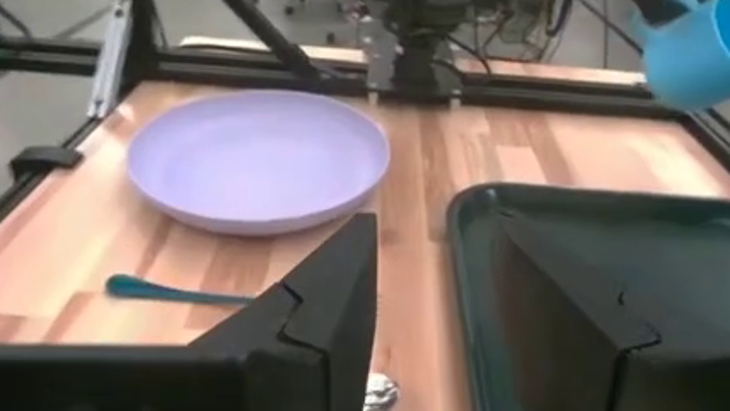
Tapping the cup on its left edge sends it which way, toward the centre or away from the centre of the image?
Away from the centre.
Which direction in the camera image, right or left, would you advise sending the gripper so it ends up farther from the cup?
Left.
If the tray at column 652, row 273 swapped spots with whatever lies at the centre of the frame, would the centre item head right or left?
Right.
